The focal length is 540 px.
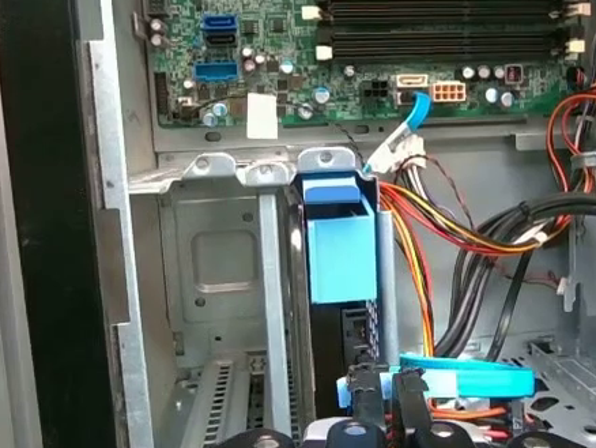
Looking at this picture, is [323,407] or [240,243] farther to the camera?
[240,243]

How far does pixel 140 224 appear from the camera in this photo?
0.891 feet

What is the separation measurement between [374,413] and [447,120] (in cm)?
20.5

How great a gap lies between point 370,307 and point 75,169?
9.6 cm

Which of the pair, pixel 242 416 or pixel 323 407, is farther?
pixel 242 416

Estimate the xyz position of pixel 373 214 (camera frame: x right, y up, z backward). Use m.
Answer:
(0.024, 0.003, -0.168)

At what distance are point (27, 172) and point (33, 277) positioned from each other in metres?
0.027

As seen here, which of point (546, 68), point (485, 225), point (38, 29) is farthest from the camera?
point (546, 68)

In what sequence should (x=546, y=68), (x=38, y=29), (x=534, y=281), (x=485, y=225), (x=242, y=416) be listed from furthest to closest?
(x=534, y=281) > (x=546, y=68) > (x=485, y=225) > (x=242, y=416) > (x=38, y=29)

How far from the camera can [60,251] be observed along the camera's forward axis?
0.478 feet

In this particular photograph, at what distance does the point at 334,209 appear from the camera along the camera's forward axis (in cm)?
16.8

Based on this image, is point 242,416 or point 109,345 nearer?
point 109,345

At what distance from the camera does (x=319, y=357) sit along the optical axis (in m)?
0.176

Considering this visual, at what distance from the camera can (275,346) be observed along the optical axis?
0.570 feet

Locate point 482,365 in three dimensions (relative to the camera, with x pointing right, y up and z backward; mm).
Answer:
(61, -47, -176)

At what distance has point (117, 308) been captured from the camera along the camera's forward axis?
15.5 cm

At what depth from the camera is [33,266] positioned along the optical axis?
0.478 feet

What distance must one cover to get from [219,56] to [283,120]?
0.048 meters

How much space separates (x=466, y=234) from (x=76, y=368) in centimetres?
17.4

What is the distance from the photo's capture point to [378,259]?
17.6 cm

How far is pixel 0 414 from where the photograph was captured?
337 millimetres

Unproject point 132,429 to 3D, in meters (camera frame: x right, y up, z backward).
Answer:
(-0.047, -0.058, -0.160)

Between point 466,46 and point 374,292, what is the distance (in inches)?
7.25
